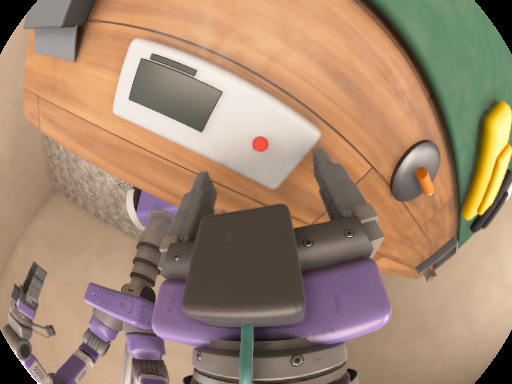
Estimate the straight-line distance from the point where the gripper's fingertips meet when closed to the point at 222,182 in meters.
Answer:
0.085

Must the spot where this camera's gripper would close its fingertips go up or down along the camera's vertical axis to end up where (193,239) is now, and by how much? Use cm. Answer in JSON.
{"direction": "down", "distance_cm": 5.0}

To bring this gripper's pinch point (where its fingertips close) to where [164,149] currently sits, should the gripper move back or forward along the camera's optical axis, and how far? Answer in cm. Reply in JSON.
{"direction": "forward", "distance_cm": 3.5}

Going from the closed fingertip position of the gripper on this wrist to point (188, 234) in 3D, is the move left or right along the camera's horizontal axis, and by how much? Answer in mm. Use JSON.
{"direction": "left", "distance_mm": 47}

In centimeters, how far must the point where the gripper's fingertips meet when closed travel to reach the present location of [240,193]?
8.8

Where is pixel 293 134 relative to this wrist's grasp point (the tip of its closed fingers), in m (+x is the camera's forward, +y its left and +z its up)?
(0.003, -0.031, 0.037)

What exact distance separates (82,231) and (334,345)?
2.276 metres

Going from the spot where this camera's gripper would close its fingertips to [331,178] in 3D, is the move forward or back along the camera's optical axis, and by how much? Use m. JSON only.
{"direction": "back", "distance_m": 0.050}

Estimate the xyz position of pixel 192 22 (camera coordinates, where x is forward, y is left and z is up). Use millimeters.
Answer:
(103, 60, 161)

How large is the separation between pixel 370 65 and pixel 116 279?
2087 millimetres

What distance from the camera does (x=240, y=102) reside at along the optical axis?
5.53 inches

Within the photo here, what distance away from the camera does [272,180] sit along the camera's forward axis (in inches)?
7.69

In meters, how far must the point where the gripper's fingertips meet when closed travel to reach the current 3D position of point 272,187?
0.049

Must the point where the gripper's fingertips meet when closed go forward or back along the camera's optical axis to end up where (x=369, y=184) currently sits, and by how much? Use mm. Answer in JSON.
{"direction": "forward", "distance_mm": 72}

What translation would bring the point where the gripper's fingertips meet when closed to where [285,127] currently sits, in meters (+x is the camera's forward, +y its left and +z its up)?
(-0.001, -0.023, 0.043)

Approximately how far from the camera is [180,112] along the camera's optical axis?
0.141m

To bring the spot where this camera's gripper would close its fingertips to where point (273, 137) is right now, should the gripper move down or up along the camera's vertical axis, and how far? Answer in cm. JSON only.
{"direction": "up", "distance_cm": 3.4}

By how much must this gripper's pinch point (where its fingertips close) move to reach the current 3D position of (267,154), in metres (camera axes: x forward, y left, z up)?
(0.017, -0.007, 0.020)

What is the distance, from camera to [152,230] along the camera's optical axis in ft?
2.318

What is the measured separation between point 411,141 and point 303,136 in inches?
7.22
